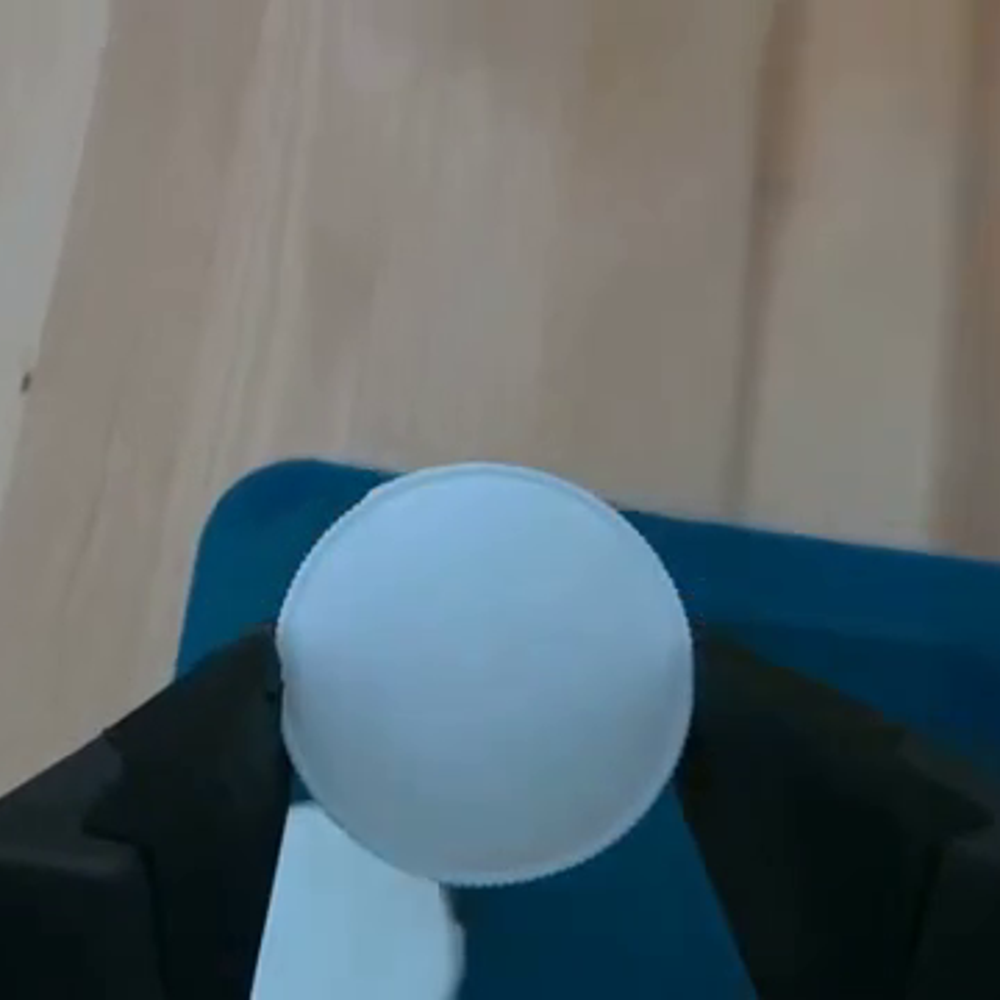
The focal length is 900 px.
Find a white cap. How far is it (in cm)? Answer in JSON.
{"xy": [484, 629], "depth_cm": 9.6}
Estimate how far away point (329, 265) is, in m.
0.247
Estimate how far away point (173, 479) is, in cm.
24.1
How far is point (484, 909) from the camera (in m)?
0.210
